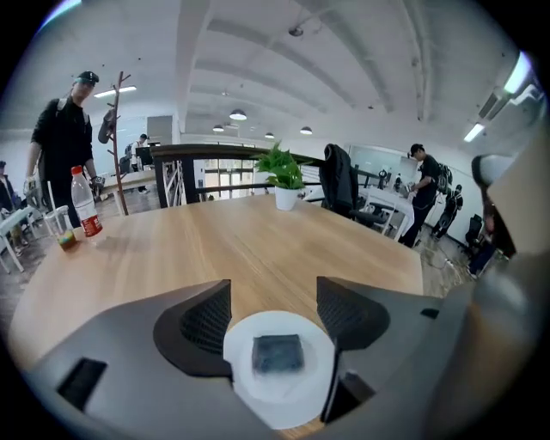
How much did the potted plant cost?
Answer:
The photo can't show that.
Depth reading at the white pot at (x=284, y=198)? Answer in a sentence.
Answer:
The white pot at (x=284, y=198) lies at roughly 544 millimetres from the camera.
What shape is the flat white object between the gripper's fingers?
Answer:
Round, like a disc.
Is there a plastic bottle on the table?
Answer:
Yes, there is.
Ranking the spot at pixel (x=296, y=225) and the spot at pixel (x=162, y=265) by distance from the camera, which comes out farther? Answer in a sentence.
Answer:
As for the spot at pixel (x=296, y=225) and the spot at pixel (x=162, y=265), the farther away is the spot at pixel (x=296, y=225).
